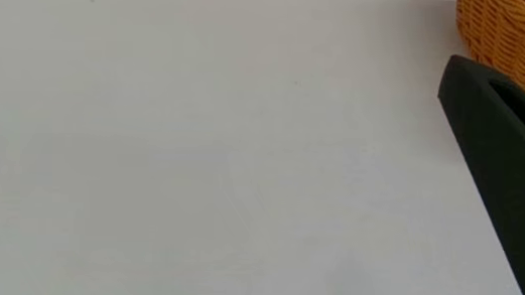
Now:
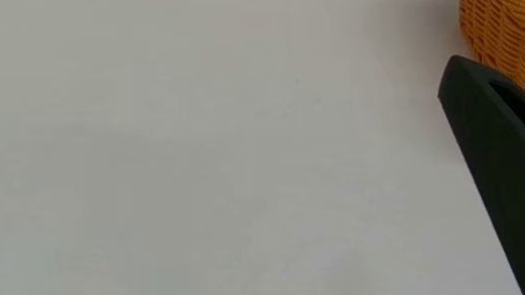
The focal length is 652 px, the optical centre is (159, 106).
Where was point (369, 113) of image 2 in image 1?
[367, 114]
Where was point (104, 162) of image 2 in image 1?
[103, 163]
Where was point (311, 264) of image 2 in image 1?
[309, 264]
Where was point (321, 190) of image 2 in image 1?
[320, 191]
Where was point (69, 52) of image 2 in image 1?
[67, 54]
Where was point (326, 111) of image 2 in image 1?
[325, 112]
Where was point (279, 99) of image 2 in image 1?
[277, 100]
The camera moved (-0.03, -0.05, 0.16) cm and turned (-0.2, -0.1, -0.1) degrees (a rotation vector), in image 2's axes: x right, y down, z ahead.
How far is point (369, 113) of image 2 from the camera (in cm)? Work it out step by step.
Same point in image 1: (367, 114)
Lens distortion: small
With the camera's turn undone = (367, 114) rotated by (0.2, 0.1, 0.1) degrees = (368, 112)
Disparity in x = 368 − 369 = -1 px, too small to triangulate
Estimated depth ≈ 44.7 cm
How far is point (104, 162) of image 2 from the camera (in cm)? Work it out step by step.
Same point in image 1: (103, 163)
Lens distortion: small
With the camera's turn undone = (103, 163) rotated by (0.2, 0.1, 0.1) degrees = (104, 161)
Disparity in y = 161 − 162 = -1 px, too small to triangulate
Estimated depth ≈ 39.5 cm
